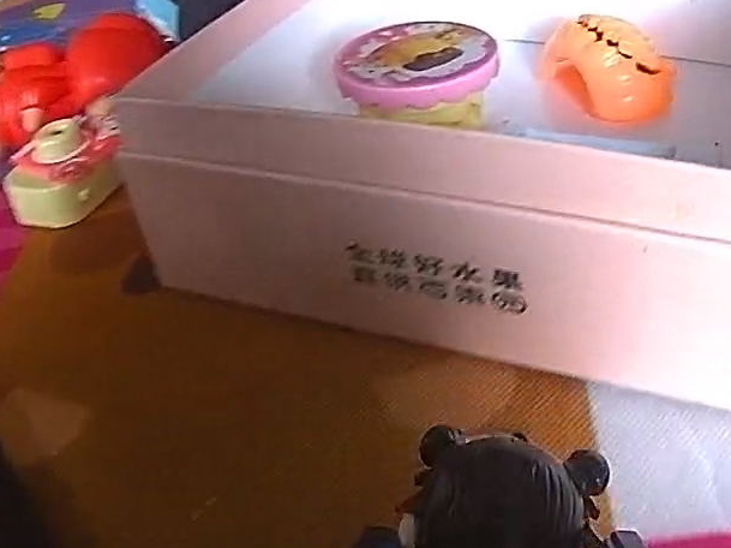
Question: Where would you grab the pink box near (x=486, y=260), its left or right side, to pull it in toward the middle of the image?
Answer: Left.

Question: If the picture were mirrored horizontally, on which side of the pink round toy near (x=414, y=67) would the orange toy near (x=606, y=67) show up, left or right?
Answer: Left.

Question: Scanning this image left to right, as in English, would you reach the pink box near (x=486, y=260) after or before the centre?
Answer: After.

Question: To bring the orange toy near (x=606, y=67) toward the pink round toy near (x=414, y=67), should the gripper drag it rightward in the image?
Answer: No.

